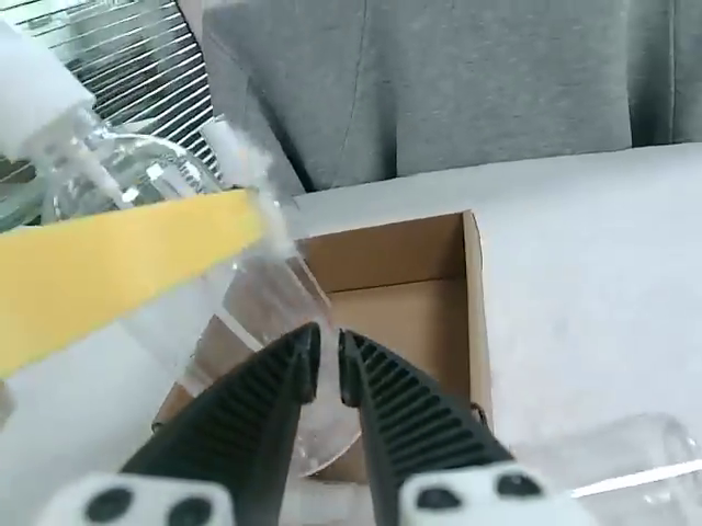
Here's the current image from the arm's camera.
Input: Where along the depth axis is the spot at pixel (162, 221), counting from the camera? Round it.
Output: 10 centimeters
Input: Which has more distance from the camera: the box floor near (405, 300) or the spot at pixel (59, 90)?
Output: the box floor near (405, 300)
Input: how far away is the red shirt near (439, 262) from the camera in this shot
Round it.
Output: not in this picture
